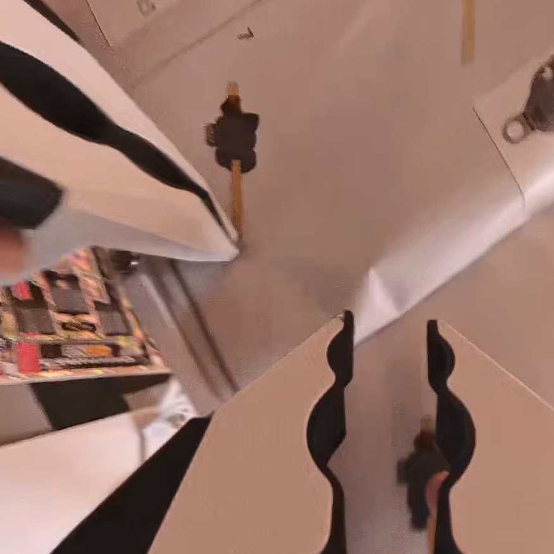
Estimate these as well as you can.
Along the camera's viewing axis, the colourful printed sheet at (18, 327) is 14 in out.
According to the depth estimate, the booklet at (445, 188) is 6 in from the camera.
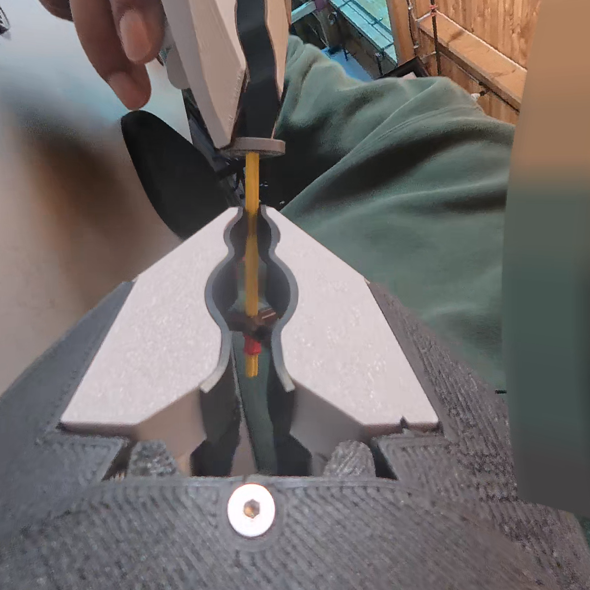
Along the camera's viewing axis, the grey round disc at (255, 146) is 5 in out.
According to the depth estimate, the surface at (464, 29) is 190 in from the camera.
